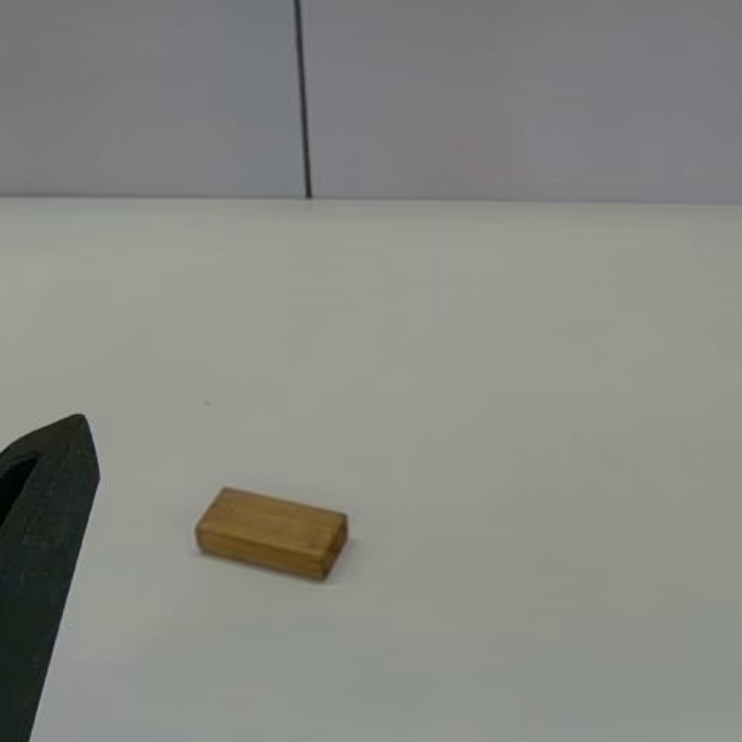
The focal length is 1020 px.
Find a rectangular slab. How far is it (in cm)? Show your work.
Position in the image: (273, 530)
Endpoints: (200, 517), (342, 549)
Apparent size = √((342 - 200)² + (549 - 517)²) = 146 px
Actual size ≈ 5.9 cm
Distance = focal length · actual size / apparent size = 1020 · 5.9 / 146 = 41.2 cm
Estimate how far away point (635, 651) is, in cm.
37.2
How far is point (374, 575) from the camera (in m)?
0.403
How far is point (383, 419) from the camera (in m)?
0.487
